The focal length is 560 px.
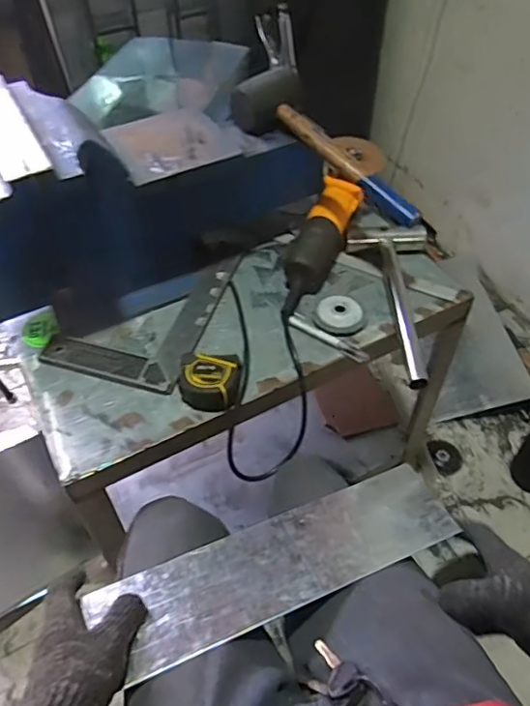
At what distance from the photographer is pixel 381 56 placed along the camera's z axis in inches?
63.89

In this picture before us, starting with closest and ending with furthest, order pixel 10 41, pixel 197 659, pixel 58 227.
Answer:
pixel 197 659 < pixel 58 227 < pixel 10 41

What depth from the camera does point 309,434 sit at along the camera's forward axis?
114.2 cm

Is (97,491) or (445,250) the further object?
(445,250)

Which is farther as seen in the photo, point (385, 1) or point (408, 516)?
point (385, 1)

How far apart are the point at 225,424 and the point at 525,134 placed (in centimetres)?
112.2

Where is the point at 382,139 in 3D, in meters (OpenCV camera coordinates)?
(0.358, -0.649, 1.715)

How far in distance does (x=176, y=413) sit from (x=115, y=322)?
0.620 ft

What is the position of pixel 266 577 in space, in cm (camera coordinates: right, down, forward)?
(0.1, 22.1, 55.4)

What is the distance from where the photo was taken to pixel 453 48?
1352 millimetres

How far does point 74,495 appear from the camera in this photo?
0.643 m

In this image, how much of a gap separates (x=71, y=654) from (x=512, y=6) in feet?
4.762

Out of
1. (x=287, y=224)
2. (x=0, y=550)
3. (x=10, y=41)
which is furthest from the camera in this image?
(x=10, y=41)

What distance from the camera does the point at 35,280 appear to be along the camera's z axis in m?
0.734

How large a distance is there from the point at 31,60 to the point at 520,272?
4.677ft

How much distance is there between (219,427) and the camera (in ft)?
2.268

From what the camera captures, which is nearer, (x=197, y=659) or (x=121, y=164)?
(x=197, y=659)

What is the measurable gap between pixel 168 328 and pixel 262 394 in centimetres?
16.8

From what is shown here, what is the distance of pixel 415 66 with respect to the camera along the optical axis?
1460 millimetres

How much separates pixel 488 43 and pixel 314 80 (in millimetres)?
546

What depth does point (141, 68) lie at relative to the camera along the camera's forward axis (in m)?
1.127

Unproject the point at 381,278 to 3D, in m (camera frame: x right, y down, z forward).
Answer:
(0.173, -0.111, 0.838)

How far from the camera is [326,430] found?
45.25 inches
